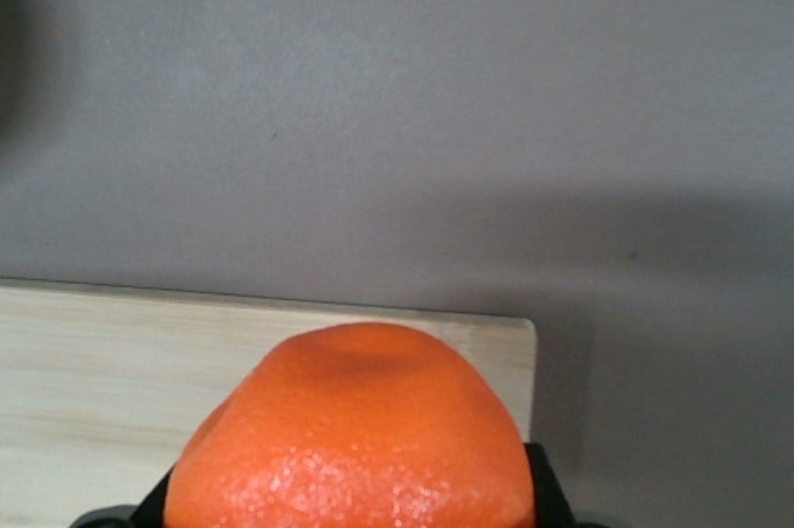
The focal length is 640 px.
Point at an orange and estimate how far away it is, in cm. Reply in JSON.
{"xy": [354, 497], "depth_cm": 10.8}
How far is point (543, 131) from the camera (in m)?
0.249
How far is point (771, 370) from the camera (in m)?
0.254
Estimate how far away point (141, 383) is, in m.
0.271
